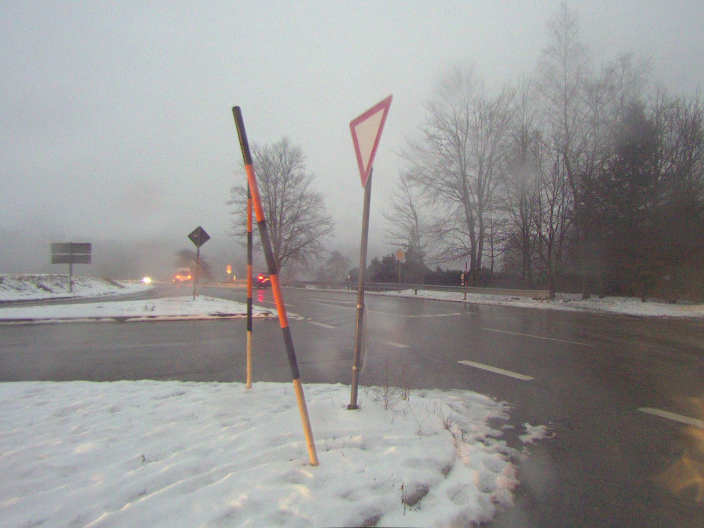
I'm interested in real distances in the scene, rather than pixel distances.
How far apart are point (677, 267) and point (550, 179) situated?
27.1 feet

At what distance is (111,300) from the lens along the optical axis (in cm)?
1360

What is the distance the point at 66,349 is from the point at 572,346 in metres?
9.10

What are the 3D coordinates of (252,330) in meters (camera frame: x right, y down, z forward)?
(-2.17, 1.40, 9.63)

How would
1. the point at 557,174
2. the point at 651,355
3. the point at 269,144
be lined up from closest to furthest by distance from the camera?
the point at 269,144 → the point at 651,355 → the point at 557,174

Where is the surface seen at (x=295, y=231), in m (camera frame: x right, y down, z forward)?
(-6.50, -3.57, 50.25)

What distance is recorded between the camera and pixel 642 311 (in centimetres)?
1587

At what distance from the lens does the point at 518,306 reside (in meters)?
20.8

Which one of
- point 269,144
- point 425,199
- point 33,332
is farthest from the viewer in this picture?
point 425,199

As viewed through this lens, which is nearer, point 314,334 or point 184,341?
point 184,341

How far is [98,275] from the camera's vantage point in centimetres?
4980

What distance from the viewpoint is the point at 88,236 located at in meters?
24.6

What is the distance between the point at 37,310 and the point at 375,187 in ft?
34.2

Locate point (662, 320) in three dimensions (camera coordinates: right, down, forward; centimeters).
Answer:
(973, 169, 1308)

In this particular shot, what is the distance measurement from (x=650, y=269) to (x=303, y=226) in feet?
105

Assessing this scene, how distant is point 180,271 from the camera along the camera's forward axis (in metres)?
73.5

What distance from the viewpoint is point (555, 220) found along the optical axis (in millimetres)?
23441

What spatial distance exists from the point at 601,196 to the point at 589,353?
625 inches

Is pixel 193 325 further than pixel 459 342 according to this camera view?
Yes

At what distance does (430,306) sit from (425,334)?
695 centimetres

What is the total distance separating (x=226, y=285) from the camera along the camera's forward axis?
63.9 m

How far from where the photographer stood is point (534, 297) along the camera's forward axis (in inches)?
912

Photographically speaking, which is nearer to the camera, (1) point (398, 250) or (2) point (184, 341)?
(2) point (184, 341)
